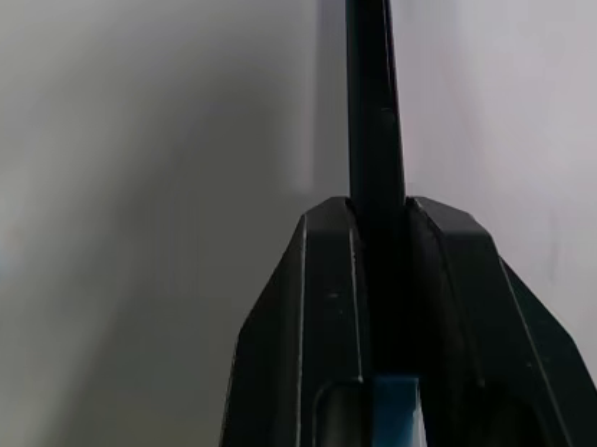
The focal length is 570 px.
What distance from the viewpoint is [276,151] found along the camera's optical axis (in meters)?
0.132

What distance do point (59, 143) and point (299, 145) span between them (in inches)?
2.21

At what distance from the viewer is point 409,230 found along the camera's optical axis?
0.289 feet

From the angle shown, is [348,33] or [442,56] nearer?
[348,33]

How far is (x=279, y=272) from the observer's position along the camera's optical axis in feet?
0.241

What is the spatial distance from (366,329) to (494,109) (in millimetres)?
90

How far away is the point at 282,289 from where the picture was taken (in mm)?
71

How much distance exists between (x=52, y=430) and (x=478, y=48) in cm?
13.0

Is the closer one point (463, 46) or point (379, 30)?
point (379, 30)

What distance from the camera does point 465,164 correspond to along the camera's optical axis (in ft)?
0.421

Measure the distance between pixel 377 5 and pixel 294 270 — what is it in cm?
6.1

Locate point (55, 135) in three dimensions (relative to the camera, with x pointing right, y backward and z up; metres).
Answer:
(-0.057, -0.131, 0.021)

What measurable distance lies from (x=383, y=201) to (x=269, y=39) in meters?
0.071

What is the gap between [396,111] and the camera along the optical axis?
0.097 metres

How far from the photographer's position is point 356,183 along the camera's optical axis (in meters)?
0.093

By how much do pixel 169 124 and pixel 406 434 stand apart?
8.7cm

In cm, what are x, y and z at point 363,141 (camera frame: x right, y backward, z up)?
(1.1, -9.5, 1.4)

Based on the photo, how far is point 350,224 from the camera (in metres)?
0.079

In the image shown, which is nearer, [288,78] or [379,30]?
[379,30]

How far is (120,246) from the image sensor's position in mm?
124

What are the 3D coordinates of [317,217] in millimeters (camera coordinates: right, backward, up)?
(3, -82, 1)
